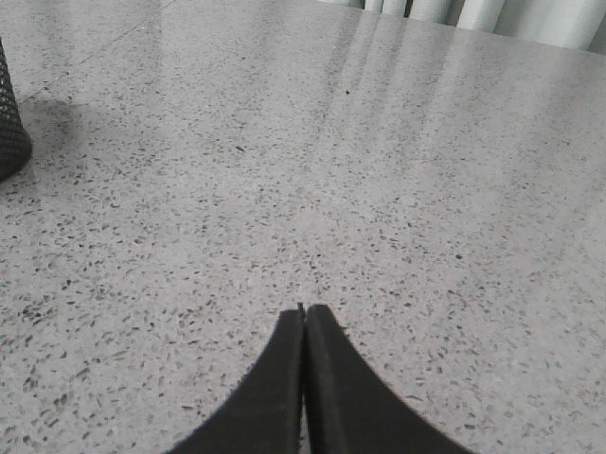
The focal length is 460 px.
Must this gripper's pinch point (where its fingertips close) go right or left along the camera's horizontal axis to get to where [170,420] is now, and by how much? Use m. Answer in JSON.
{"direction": "left", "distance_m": 0.040}

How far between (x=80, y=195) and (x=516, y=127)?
11.45 inches

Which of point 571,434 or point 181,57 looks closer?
point 571,434

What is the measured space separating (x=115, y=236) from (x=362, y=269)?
0.338ft

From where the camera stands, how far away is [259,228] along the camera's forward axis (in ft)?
0.68

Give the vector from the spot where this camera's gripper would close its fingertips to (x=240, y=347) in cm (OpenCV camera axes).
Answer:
(-2.3, 1.3, 4.1)

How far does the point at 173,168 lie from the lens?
0.23 m

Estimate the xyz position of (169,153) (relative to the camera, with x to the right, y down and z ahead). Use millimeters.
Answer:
(-72, -33, 244)

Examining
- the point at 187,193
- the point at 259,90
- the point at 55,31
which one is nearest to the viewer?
the point at 187,193

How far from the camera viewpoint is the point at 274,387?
0.08 metres

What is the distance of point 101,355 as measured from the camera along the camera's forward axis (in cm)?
14.8

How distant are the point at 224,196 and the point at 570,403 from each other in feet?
0.53

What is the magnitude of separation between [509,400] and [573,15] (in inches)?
21.81

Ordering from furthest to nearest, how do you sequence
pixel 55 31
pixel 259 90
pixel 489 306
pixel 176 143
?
pixel 55 31 > pixel 259 90 > pixel 176 143 > pixel 489 306

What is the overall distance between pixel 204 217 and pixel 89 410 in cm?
9.4

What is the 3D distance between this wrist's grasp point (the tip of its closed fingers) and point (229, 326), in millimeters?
55

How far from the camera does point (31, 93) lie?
0.27m

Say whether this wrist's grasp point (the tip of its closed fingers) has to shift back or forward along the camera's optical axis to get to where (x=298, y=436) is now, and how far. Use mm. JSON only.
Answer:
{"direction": "back", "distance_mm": 52}

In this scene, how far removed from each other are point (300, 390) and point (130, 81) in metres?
0.28

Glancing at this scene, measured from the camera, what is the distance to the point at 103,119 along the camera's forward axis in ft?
0.86

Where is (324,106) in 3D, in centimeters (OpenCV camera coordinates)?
(1.2, -7.6, 32.0)

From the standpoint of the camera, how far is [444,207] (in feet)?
0.80

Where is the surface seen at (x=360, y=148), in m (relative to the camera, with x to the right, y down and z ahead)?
(0.032, -0.041, 0.279)

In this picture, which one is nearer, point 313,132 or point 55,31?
point 313,132

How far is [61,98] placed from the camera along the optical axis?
0.894 feet

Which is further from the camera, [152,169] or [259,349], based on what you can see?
[152,169]

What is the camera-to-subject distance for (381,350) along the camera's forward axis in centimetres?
16.6
